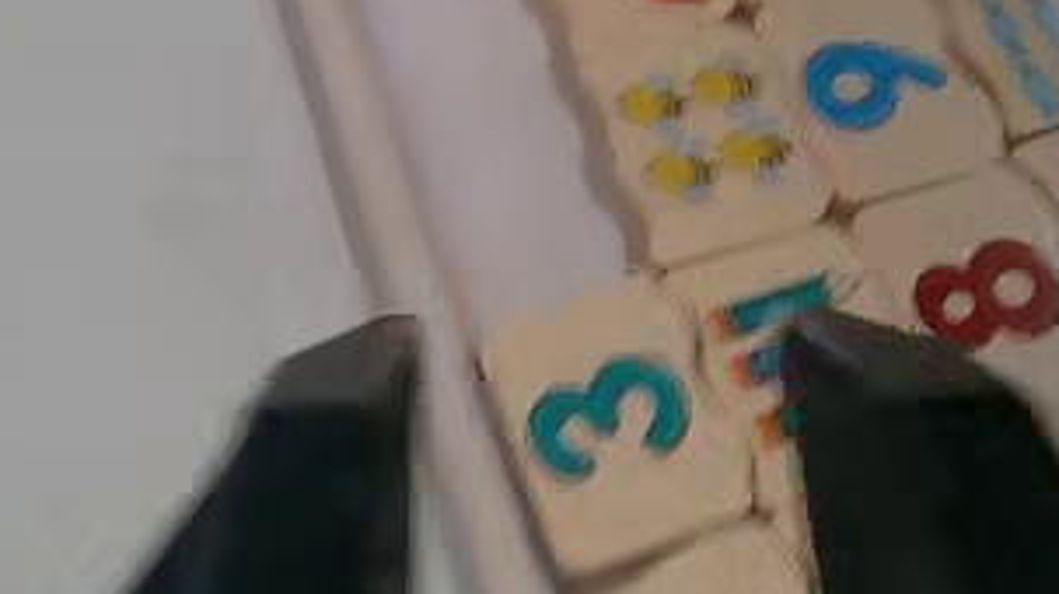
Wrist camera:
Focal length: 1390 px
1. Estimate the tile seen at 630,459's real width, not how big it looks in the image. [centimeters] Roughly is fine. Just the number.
3
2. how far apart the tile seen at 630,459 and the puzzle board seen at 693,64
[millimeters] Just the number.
63
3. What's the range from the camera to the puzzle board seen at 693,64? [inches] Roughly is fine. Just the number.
8
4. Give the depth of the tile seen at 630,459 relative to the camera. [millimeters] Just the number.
183
